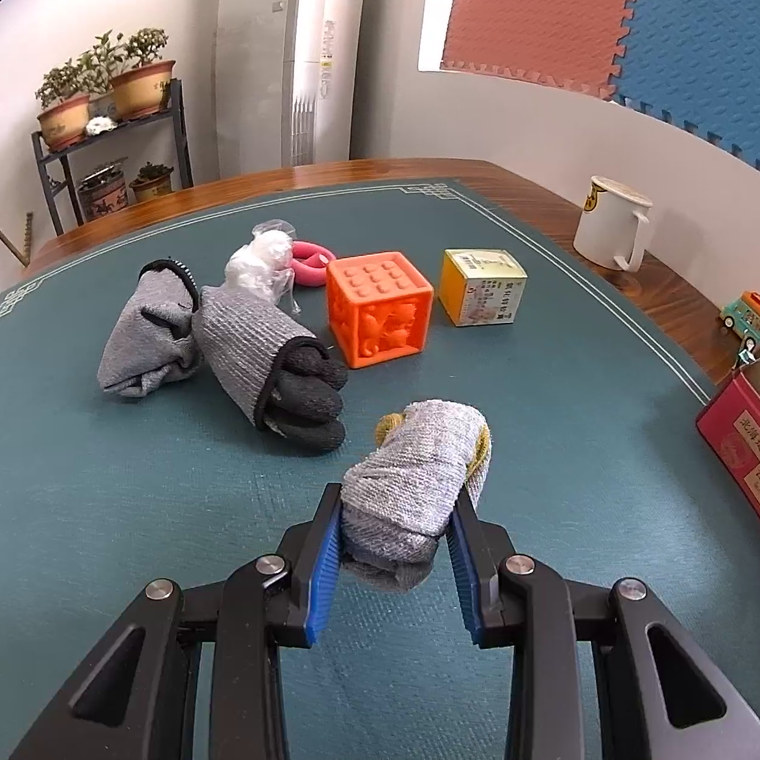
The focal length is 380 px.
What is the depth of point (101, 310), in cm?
27.9
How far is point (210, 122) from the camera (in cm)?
110.6
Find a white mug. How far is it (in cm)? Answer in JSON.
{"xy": [612, 236], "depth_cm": 36.5}
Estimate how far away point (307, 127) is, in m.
1.006
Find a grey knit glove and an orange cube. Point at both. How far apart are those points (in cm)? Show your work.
Grey knit glove: at (402, 493), depth ≈ 9.7 cm
Orange cube: at (378, 300), depth ≈ 20.7 cm
Gap in the image plane ≈ 8.0 cm
Depth gap = 20.7 - 9.7 = 11.0 cm
Distance = sqrt(gap in the image plane^2 + depth gap^2) = sqrt(8.0^2 + 11.0^2) = 13.6 cm
